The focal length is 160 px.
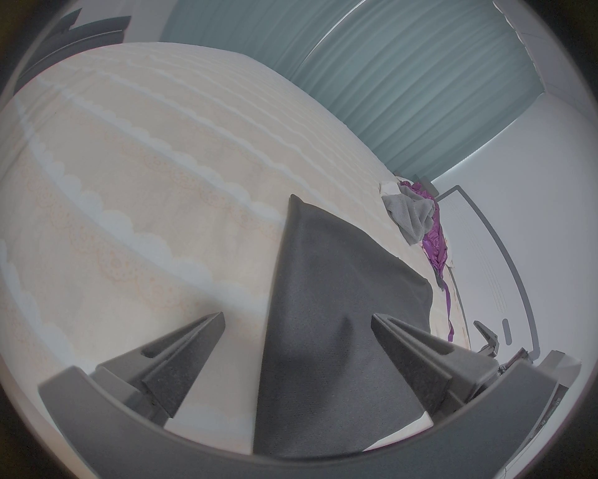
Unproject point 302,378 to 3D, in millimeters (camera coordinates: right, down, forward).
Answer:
(3, 85, 80)

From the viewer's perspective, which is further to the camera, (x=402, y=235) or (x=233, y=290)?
(x=402, y=235)

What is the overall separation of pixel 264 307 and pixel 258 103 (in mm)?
362

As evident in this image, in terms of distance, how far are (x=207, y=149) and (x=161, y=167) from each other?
5.1 cm

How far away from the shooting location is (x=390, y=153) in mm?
1349

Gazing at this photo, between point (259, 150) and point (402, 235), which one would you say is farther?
point (402, 235)

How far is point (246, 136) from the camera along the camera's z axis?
0.180 metres

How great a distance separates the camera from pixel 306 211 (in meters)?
0.151

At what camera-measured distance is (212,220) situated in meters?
0.107

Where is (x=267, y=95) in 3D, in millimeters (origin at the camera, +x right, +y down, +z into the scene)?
(-78, -372, 328)

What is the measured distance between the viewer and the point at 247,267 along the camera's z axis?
10.8cm

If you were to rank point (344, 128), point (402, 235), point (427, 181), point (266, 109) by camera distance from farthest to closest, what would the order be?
point (427, 181)
point (344, 128)
point (402, 235)
point (266, 109)

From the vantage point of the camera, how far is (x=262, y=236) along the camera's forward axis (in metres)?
0.127

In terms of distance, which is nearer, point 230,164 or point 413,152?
point 230,164

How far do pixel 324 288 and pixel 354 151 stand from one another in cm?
61.1

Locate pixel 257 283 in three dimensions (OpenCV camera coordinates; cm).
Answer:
(-2.7, 3.0, 10.6)

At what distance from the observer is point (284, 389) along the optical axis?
7.0cm

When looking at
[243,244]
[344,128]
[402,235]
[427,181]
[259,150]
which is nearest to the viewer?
[243,244]

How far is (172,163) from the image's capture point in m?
0.104

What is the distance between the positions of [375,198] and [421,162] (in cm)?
157.2

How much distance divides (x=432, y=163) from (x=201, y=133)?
1.995 metres

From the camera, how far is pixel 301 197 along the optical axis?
0.184 m

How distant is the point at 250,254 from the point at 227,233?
0.023 m
